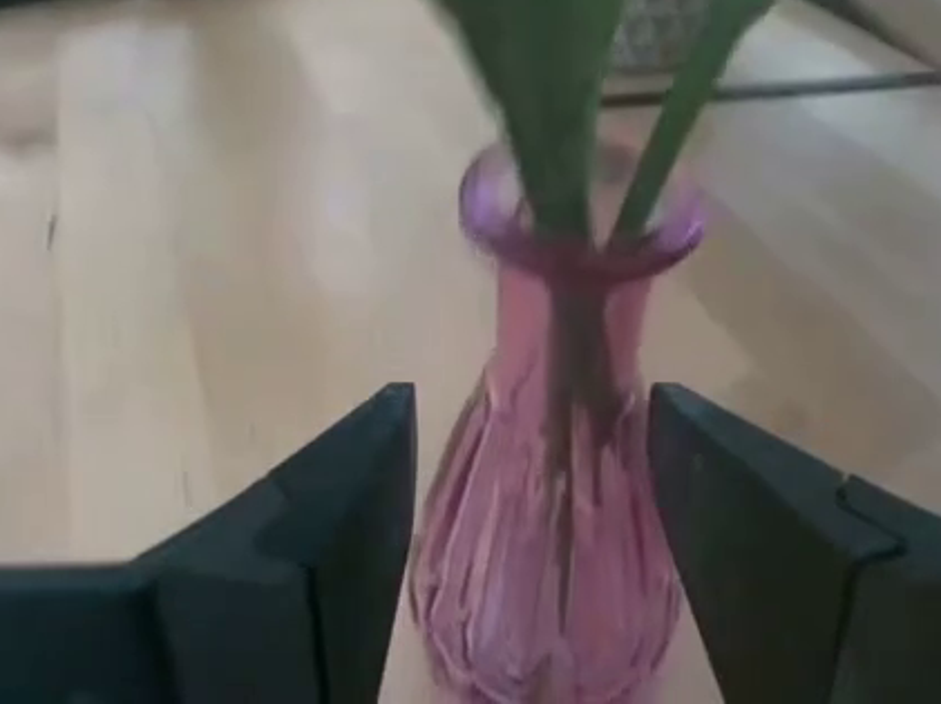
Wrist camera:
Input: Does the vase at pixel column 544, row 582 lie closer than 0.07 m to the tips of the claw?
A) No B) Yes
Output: B) Yes
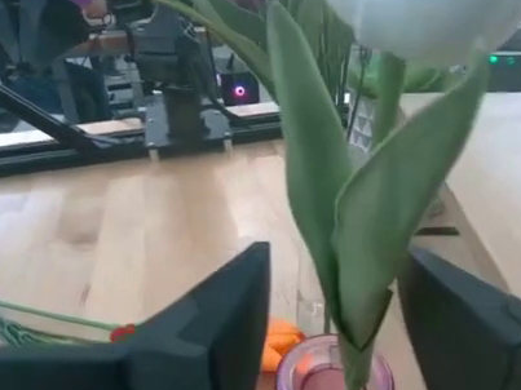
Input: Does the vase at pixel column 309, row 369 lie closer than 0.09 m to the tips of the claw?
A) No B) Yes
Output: B) Yes
